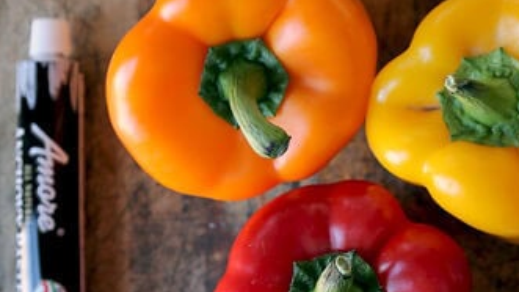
1. What distance is there between pixel (x=39, y=91) and the yellow bell pepper at pixel (x=504, y=113)?
Approx. 17.1 centimetres
2. i need the depth for the orange bell pepper at pixel (x=242, y=74)
Approx. 57.4 centimetres
3. i need the depth for the yellow bell pepper at pixel (x=504, y=113)
Approx. 56.7 centimetres
4. What depth does the camera see the metal squeeze tube at pixel (x=49, y=226) at?
Approx. 62.5 centimetres
5. Now find how far the metal squeeze tube at pixel (x=49, y=226) is from the orange bell pepper at pixel (x=242, y=74).
Approx. 10.3 centimetres
